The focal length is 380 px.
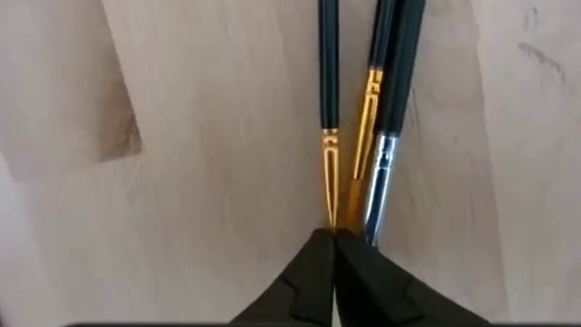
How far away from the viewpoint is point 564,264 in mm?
104

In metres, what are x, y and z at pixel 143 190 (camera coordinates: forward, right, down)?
(0.116, -0.045, 0.008)

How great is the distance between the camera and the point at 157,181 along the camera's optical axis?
0.11 meters

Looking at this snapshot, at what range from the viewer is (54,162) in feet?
0.39

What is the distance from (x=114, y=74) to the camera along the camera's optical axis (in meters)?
0.11

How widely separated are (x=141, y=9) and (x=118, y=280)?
0.276ft

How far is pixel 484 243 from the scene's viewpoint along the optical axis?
105mm

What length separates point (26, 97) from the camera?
0.373 ft

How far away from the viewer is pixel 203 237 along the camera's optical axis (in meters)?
0.12

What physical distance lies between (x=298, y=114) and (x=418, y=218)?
0.146ft

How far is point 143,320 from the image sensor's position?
126 millimetres

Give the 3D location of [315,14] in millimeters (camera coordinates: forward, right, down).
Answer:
(98, 6, -38)

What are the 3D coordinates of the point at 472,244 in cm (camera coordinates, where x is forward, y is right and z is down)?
(10.6, 5.1, 2.3)

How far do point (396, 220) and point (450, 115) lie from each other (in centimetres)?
3.2

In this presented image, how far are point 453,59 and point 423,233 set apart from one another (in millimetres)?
48

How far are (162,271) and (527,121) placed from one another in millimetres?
114

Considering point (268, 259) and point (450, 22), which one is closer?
point (450, 22)

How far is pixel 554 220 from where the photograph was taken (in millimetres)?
101
